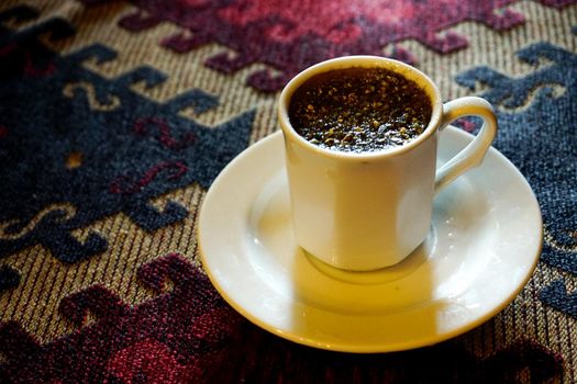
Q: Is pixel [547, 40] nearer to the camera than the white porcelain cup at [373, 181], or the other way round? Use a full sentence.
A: Of the two, the white porcelain cup at [373, 181] and pixel [547, 40], the one nearest the camera is the white porcelain cup at [373, 181].
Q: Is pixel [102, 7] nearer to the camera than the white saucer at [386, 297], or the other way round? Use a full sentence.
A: Of the two, the white saucer at [386, 297] and pixel [102, 7], the one nearest the camera is the white saucer at [386, 297].
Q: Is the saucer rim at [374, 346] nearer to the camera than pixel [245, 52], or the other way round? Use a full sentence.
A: Of the two, pixel [245, 52] and the saucer rim at [374, 346], the one nearest the camera is the saucer rim at [374, 346].
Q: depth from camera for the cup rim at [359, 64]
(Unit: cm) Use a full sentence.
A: The estimated depth of the cup rim at [359, 64] from the camera is 42.4 cm.
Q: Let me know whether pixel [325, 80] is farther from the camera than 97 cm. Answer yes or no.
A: No.
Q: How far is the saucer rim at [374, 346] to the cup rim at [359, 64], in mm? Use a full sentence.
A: Taking depth into account, the saucer rim at [374, 346] and the cup rim at [359, 64] are 109 mm apart.
